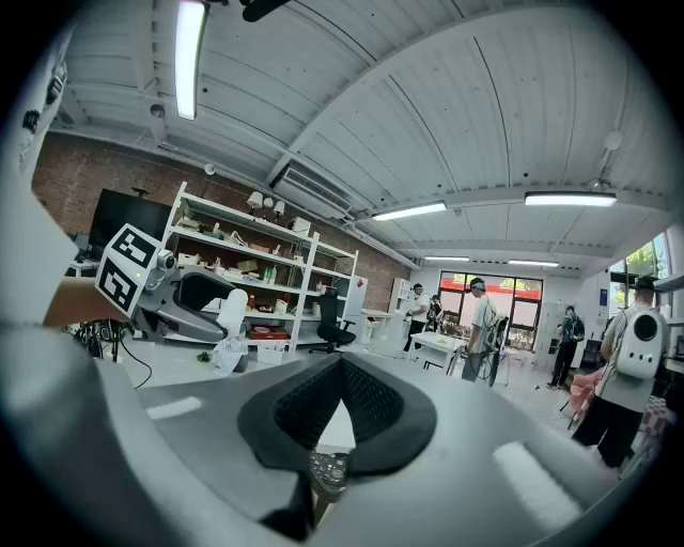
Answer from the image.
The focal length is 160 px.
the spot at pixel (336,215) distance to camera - 3.04 meters
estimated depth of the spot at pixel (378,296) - 4.93 meters
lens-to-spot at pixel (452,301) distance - 4.99 meters
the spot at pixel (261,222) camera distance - 2.00 meters
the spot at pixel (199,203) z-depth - 1.54 meters
